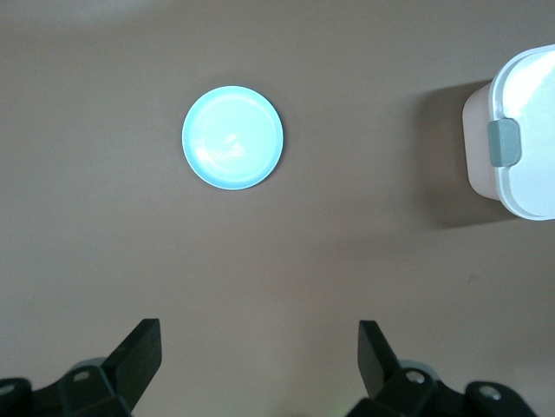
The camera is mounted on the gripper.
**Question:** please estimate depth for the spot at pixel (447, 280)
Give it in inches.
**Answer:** 25.6 inches

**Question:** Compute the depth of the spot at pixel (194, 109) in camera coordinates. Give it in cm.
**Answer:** 61.1 centimeters

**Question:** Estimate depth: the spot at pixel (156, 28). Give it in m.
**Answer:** 0.609 meters

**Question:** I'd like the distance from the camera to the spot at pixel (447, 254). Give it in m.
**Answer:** 0.644 meters

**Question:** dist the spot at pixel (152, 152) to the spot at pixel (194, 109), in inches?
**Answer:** 4.6 inches

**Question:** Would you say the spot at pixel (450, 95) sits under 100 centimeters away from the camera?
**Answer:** yep

